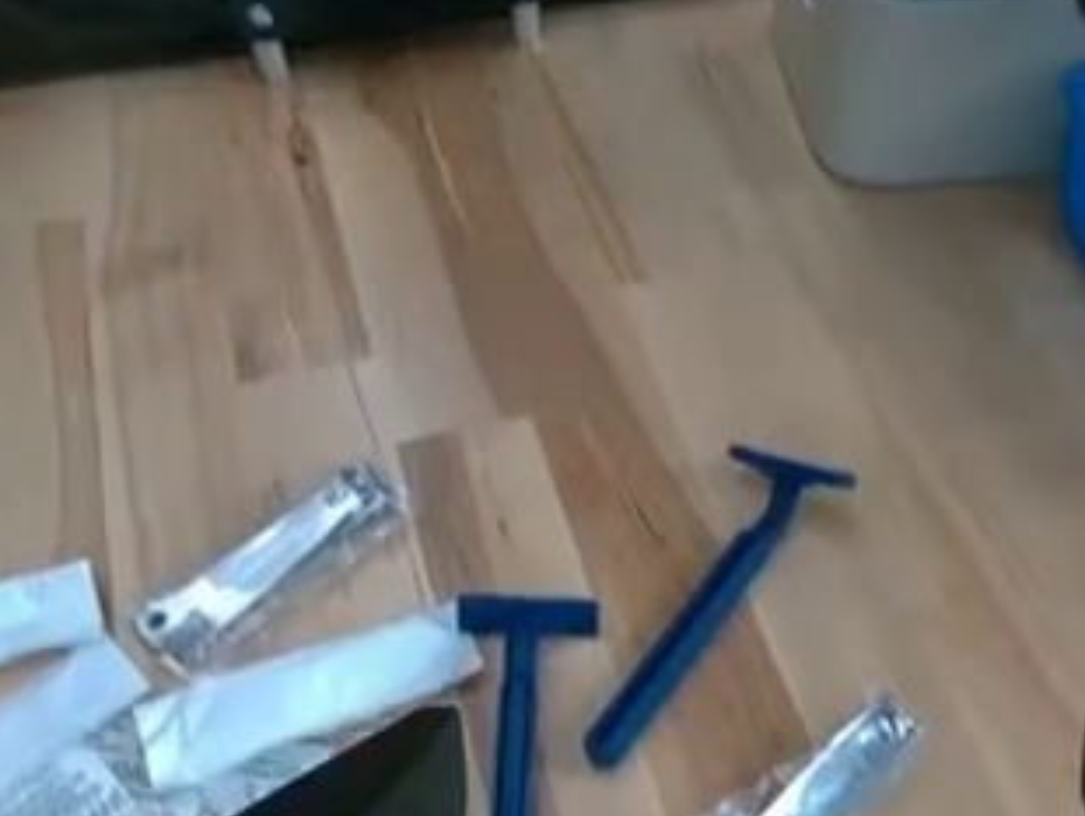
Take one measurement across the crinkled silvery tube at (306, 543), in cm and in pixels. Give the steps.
Real size ≈ 8.1 cm
Endpoints: (154, 649), (393, 484)
Apparent size = √((393 - 154)² + (649 - 484)²) = 290 px
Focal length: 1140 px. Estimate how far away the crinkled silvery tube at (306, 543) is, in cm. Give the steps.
Distance = focal length × real size / apparent size = 1140 × 8.1 / 290 = 31.8 cm
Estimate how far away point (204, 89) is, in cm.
45.4
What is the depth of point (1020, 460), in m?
0.373
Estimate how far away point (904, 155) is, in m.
0.434
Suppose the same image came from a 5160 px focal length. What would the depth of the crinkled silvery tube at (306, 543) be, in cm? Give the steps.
Distance = focal length × real size / apparent size = 5160 × 8.1 / 290 = 144.1 cm
